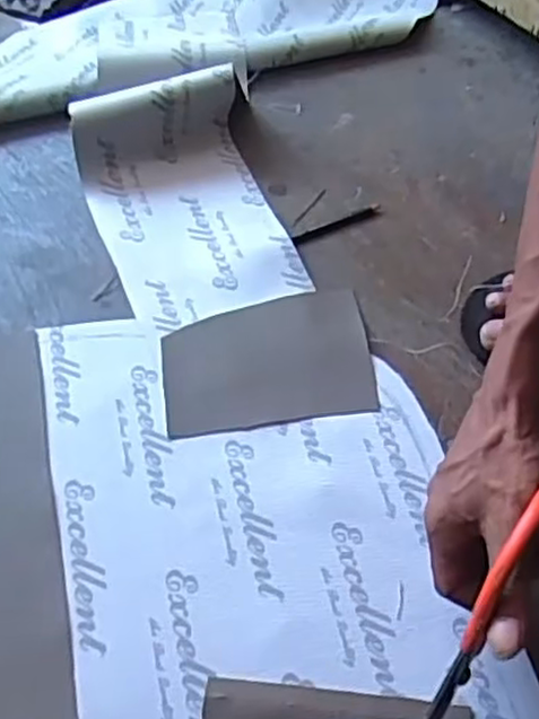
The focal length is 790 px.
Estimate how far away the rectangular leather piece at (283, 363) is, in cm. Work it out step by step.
Edges: (162, 378), (370, 348)
Actual size ≈ 16.2 cm
Size in pixels = sqrt((370 - 162)^2 + (378 - 348)^2) = 210 px
Distance = focal length * actual size / size in pixels = 790 * 16.2 / 210 = 60.9 cm
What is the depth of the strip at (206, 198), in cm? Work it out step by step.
Edges: (141, 85), (225, 311)
Actual size ≈ 20.5 cm
Size in pixels = sqrt((225 - 141)^2 + (311 - 85)^2) = 241 px
Distance = focal length * actual size / size in pixels = 790 * 20.5 / 241 = 67.2 cm
